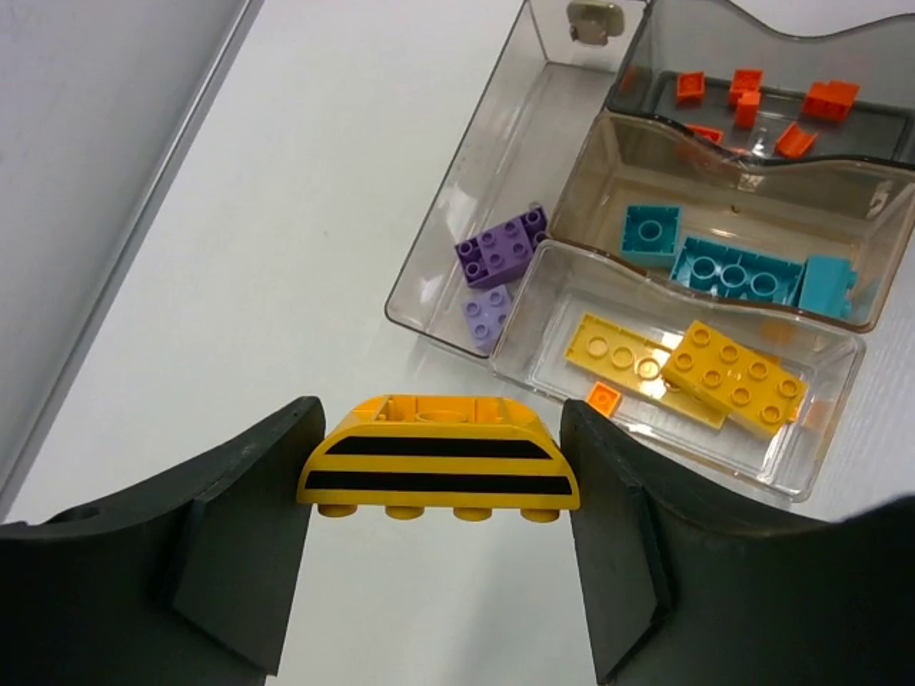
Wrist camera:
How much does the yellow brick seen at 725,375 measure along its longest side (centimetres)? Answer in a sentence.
A ruler laid along the yellow brick seen at 725,375 would read about 6.6cm.
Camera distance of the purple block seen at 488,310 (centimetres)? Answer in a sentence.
Judging by eye, the purple block seen at 488,310 is 35.2cm from the camera.
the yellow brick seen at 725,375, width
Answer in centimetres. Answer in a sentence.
A gripper closing on the yellow brick seen at 725,375 needs an opening of about 3.5cm.
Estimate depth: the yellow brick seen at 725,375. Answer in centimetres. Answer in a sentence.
The distance between the lens and the yellow brick seen at 725,375 is 28.7cm.
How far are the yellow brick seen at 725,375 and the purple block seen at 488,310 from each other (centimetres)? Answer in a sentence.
The real-world distance between the yellow brick seen at 725,375 and the purple block seen at 488,310 is approximately 14.1cm.
